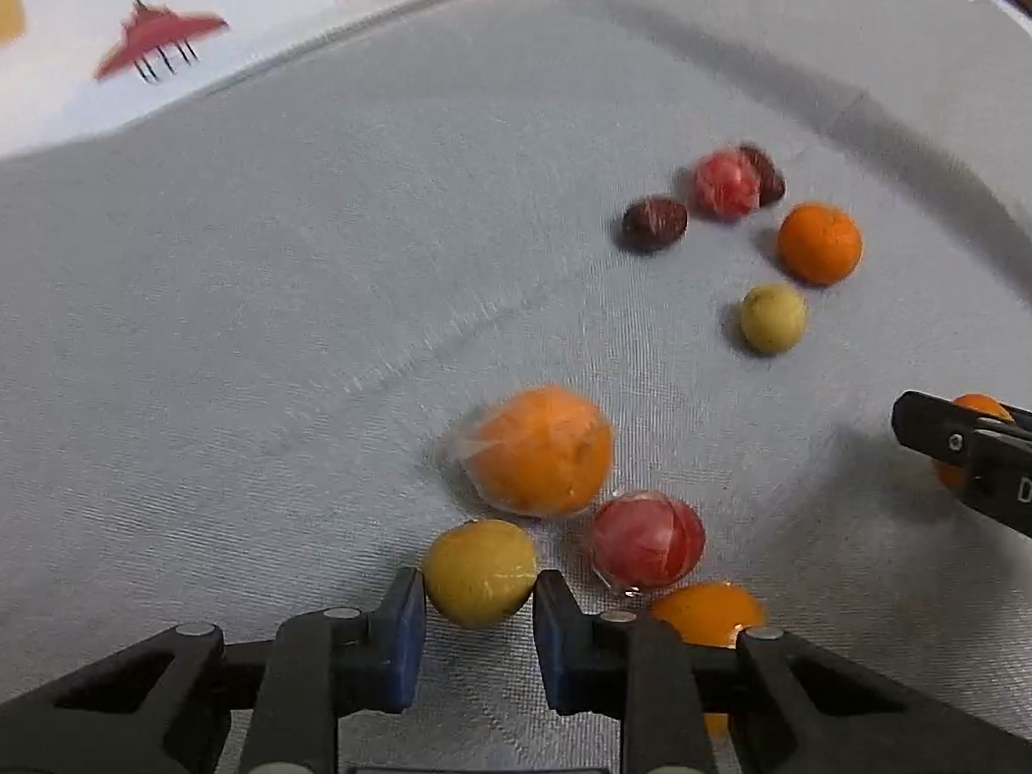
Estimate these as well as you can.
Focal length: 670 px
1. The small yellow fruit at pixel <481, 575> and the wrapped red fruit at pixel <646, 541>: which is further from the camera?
The wrapped red fruit.
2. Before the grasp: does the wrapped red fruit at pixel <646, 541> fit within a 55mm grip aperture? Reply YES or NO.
YES.
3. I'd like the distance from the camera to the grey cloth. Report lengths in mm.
203mm.
